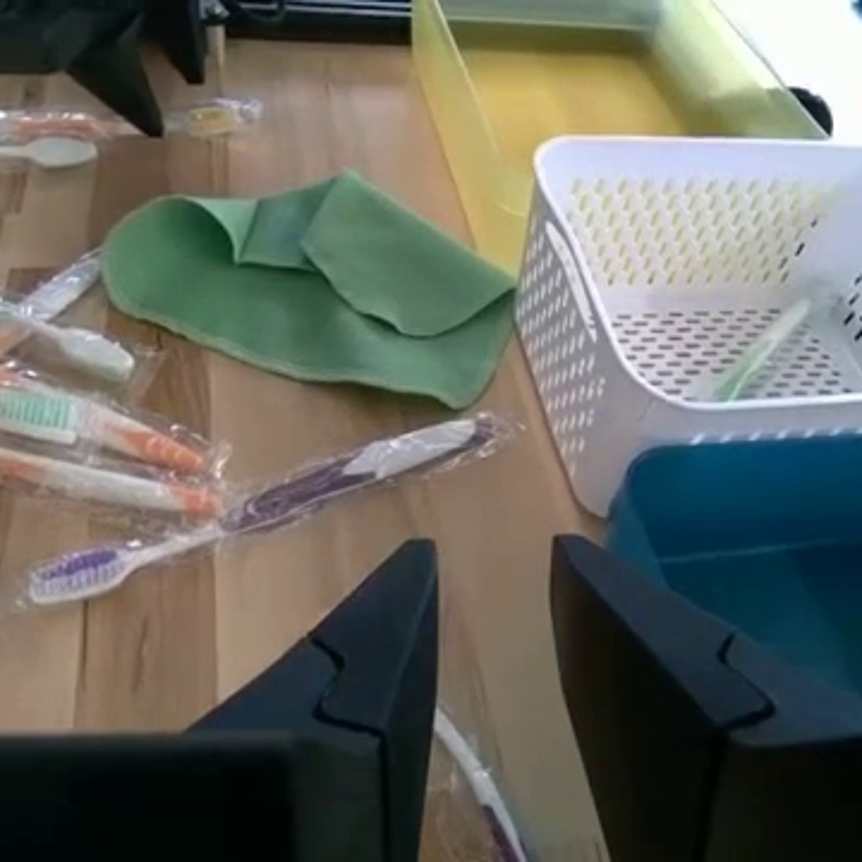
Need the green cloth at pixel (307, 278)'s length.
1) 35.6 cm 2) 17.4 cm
2
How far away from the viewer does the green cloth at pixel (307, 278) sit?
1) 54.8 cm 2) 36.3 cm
2
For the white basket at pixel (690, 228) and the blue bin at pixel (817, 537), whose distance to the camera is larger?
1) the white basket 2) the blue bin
1
